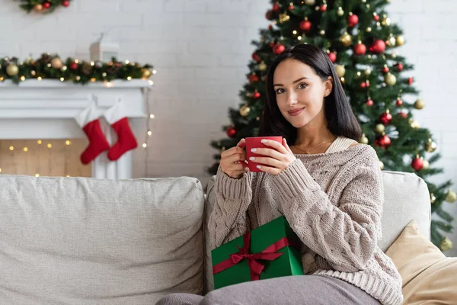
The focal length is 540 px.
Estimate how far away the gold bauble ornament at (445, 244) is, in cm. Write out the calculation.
Edges: (446, 236), (446, 251)
Real size: about 7.8 cm
Size in the image = 251 - 236 = 15 px
Distance = focal length * real size / size in the image = 540 * 7.8 / 15 = 280.8 cm
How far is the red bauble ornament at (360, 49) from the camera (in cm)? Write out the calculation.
Edges: (360, 42), (360, 55)
Real size: about 6.5 cm
Size in the image = 55 - 42 = 13 px
Distance = focal length * real size / size in the image = 540 * 6.5 / 13 = 270.0 cm
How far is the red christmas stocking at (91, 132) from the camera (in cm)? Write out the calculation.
Edges: (89, 103), (95, 158)
Real size: about 32.6 cm
Size in the image = sqrt((95 - 89)^2 + (158 - 103)^2) = 55 px
Distance = focal length * real size / size in the image = 540 * 32.6 / 55 = 320.1 cm
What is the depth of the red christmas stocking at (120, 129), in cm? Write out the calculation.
Edges: (120, 98), (111, 160)
Real size: about 37.8 cm
Size in the image = sqrt((120 - 111)^2 + (160 - 98)^2) = 63 px
Distance = focal length * real size / size in the image = 540 * 37.8 / 63 = 324.0 cm
